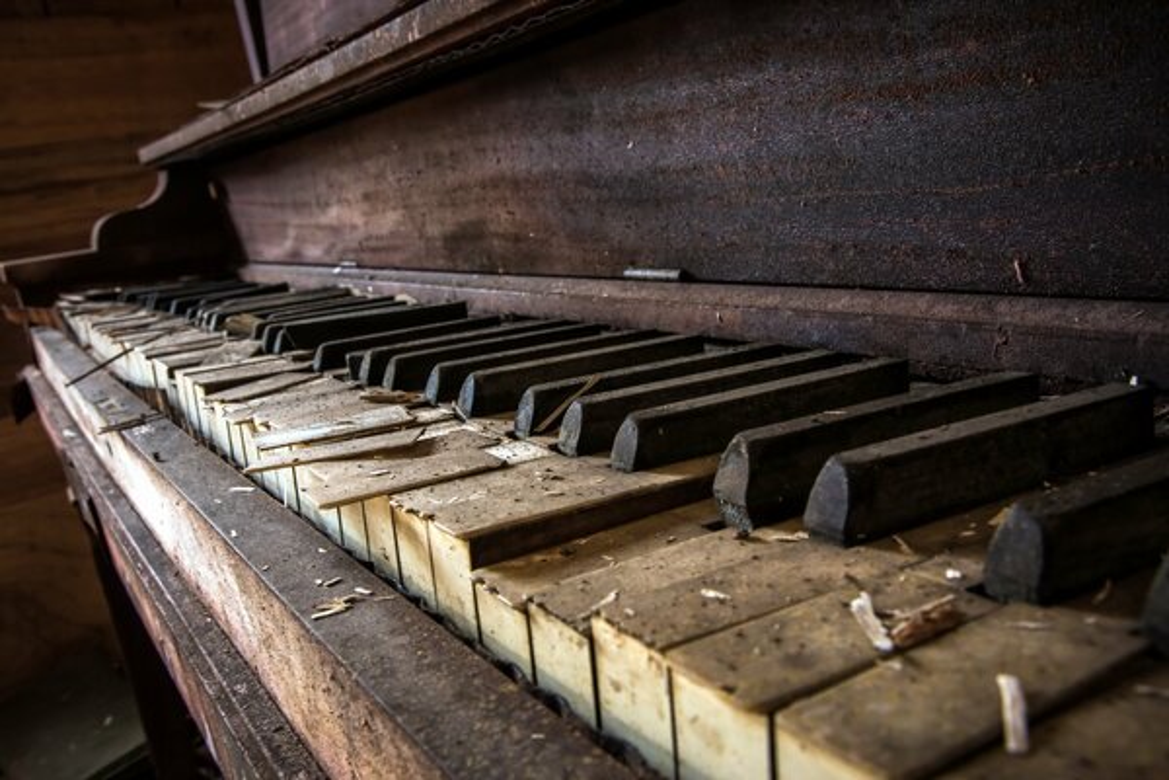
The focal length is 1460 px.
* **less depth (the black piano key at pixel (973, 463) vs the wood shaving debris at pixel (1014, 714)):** The wood shaving debris
